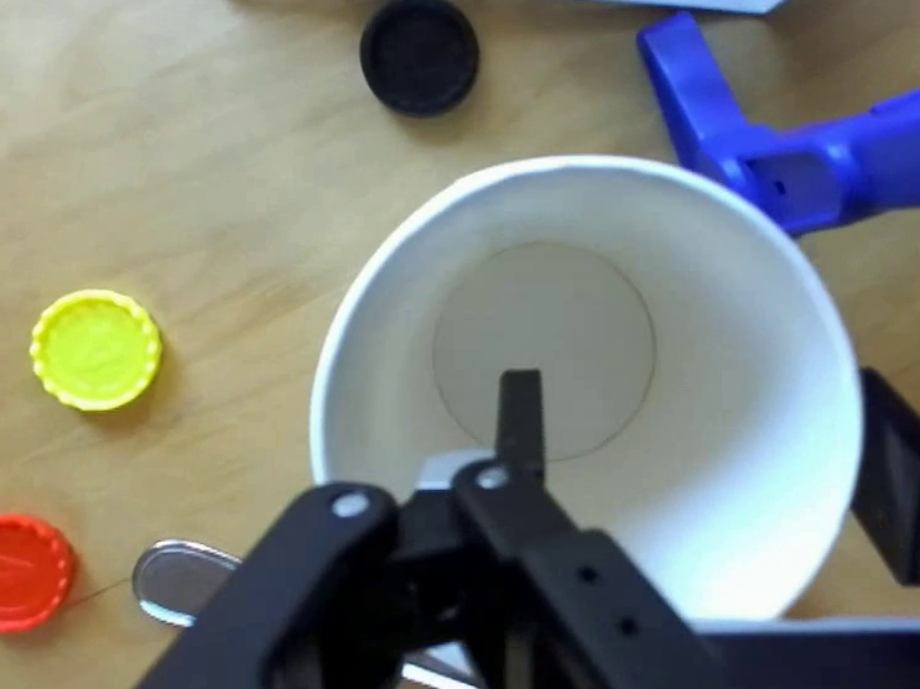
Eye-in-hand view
Operator: The yellow disc at pixel [97, 335] — how wide is it in reality? Use cm. Tell me briefly.
Robot: Roughly 3 centimetres.
Operator: I'd like to know the distance between the red disc at pixel [9, 558] and the yellow disc at pixel [97, 335]. Use cm. Tell me briefly.
Robot: Best guess: 6 centimetres.
Operator: depth from camera for the yellow disc at pixel [97, 335]
Use cm. Tell me briefly.
Robot: Around 24 centimetres.
Operator: distance from camera to the red disc at pixel [9, 558]? Use cm. Tell me briefly.
Robot: Somewhere near 24 centimetres.
